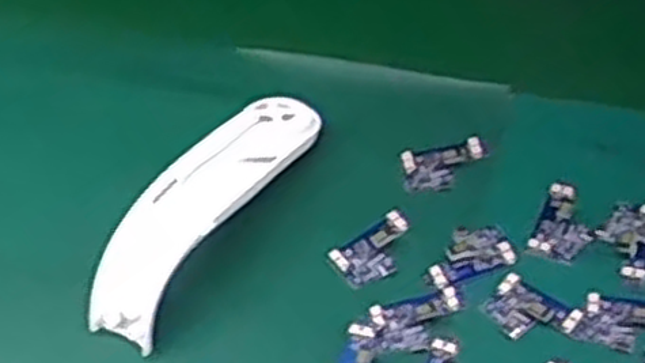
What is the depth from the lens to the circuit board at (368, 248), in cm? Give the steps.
Edges: (335, 270), (408, 222)
Physical size parallel to the image plane ≈ 5.5 cm
Apparent size = sqrt((408 - 335)^2 + (270 - 222)^2) = 87 px
Focal length ≈ 970 px
Depth = focal length * physical size / apparent size = 970 * 5.5 / 87 = 61.3 cm
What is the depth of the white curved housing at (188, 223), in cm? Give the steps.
Edges: (279, 97), (94, 332)
Physical size parallel to the image plane ≈ 18.6 cm
Apparent size = sqrt((279 - 94)^2 + (332 - 97)^2) = 299 px
Depth = focal length * physical size / apparent size = 970 * 18.6 / 299 = 60.3 cm
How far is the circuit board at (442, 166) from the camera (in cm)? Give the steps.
Edges: (401, 169), (486, 152)
Physical size parallel to the image plane ≈ 5.7 cm
Apparent size = sqrt((486 - 401)^2 + (169 - 152)^2) = 87 px
Depth = focal length * physical size / apparent size = 970 * 5.7 / 87 = 63.6 cm
